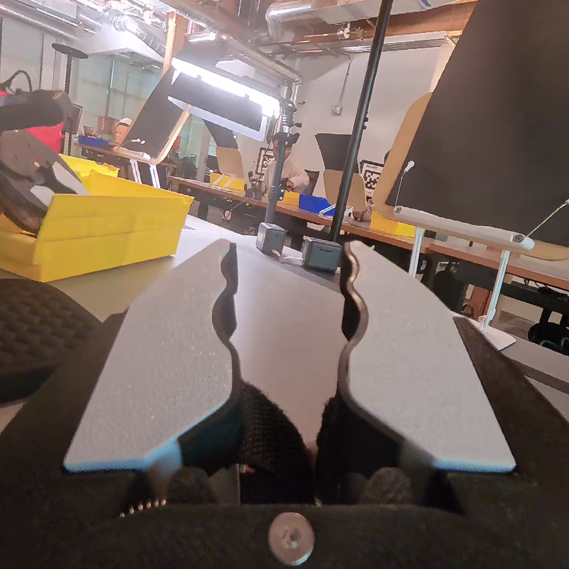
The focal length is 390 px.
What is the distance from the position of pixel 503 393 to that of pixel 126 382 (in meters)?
0.07

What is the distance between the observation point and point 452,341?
0.283 ft

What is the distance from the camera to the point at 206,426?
0.07 meters

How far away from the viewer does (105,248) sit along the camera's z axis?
497mm

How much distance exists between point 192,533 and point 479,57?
2.559 ft

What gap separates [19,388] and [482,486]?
0.27 meters

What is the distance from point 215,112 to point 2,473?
97.7 centimetres

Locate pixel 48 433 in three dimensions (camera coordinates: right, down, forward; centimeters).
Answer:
(-4.0, 2.5, 6.8)

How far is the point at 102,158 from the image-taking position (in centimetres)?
468.3

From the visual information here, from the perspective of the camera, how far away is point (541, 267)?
1.82m

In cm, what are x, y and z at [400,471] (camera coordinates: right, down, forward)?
(1.8, 2.9, 6.2)

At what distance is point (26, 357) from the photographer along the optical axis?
262 mm

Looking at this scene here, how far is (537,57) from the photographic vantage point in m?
0.57

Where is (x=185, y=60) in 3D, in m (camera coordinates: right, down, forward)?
(-0.233, -0.532, 0.910)

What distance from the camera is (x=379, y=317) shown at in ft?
0.31

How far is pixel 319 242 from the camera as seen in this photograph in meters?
0.82
